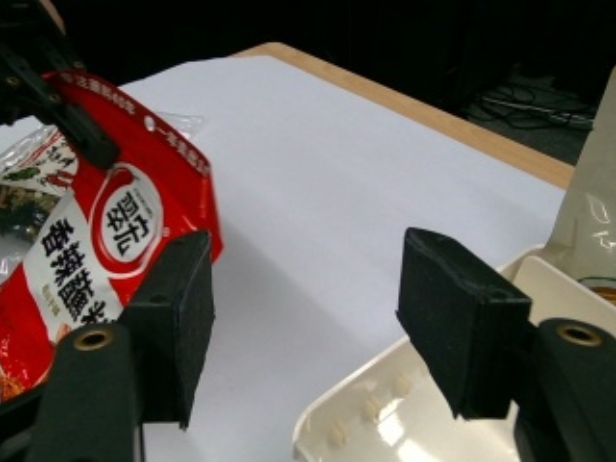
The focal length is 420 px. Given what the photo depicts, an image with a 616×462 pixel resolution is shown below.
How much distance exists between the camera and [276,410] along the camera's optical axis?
258 millimetres

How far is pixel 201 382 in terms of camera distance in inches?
10.62

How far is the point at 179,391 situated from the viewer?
0.071 metres

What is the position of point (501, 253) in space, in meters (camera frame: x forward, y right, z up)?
(0.358, 0.158, -0.018)

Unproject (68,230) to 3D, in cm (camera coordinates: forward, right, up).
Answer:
(27.4, -16.5, 0.1)

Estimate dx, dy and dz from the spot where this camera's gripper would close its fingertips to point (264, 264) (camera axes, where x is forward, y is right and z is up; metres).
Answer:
(0.232, -0.035, -0.021)

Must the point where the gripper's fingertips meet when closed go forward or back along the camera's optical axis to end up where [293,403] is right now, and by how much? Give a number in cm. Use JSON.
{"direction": "forward", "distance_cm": 15.0}

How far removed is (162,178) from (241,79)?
40.2cm

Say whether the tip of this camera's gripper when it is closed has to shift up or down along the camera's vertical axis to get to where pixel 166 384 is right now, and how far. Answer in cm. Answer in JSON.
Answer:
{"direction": "down", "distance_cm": 2.0}

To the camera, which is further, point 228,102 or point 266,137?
point 228,102

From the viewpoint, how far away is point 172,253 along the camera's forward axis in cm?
8.6

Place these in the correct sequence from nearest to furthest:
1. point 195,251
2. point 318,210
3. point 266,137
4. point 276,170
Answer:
point 195,251 → point 318,210 → point 276,170 → point 266,137

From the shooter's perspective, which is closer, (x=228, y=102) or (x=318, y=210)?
(x=318, y=210)

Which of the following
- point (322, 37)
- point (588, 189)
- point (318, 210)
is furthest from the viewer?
point (322, 37)

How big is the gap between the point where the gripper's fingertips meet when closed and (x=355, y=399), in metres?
0.147

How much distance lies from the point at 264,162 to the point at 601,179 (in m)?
0.292

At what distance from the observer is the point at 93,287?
25.1cm

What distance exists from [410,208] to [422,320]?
0.315 m

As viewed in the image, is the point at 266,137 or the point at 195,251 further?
the point at 266,137

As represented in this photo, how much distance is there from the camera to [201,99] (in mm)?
550

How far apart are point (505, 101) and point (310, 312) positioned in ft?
6.224

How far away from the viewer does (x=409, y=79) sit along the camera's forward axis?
1.673 m

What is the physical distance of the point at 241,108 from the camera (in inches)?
20.90

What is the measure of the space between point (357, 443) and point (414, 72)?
5.338 ft

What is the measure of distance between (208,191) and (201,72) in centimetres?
45.7

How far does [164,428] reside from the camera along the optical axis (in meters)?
0.248

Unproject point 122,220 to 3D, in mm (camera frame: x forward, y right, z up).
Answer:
(249, -115, 7)
